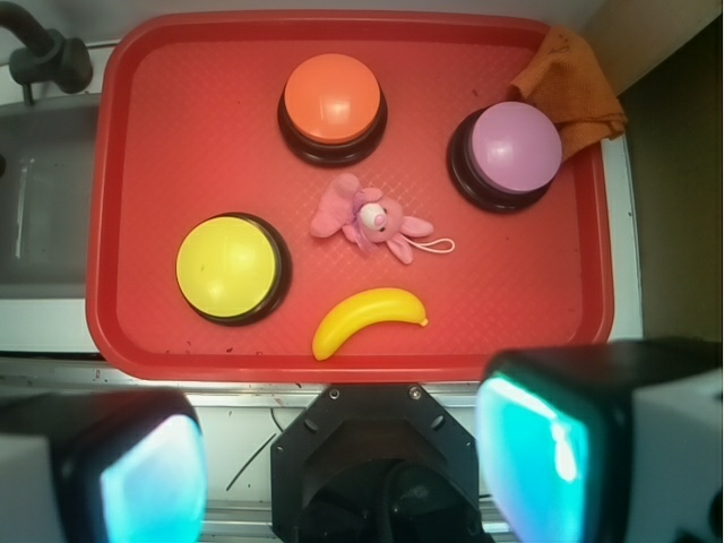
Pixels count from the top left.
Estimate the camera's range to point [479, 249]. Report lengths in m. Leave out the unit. 0.29
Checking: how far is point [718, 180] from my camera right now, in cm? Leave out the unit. 21
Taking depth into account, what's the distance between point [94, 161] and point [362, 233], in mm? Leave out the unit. 218
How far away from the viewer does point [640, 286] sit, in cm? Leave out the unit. 29
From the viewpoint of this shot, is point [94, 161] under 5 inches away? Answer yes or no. no
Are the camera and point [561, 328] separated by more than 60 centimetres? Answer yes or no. no
